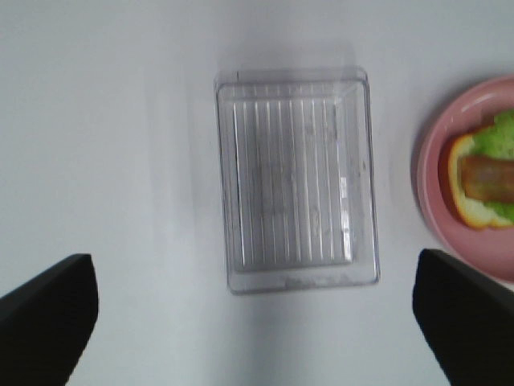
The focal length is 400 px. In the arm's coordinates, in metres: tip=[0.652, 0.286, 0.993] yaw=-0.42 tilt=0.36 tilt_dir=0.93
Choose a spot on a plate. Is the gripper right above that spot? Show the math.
Plate: pixel (486, 248)
Going straight down, the gripper lands at: (226, 205)
Error right in the picture ≈ 0.259 m
Error up in the picture ≈ -0.040 m
Picture right, in the arm's axes = (cos(yaw), sin(yaw)) = (cos(-0.42), sin(-0.42)) = (0.913, -0.408)
Picture up, in the arm's axes = (-sin(yaw), cos(yaw)) = (0.408, 0.913)
Move = error right * picture right + error up * picture up = 0.259 * (0.913, -0.408) + (-0.040) * (0.408, 0.913) = (0.220, -0.142) m
Goal = tip + move = (0.652, 0.286) + (0.220, -0.142) = (0.872, 0.144) m
Distance to move = sqrt(0.220^2 + (-0.142)^2) = 0.262 m
Lined up (within 0.02 m)? 0.262 >= 0.02, so no
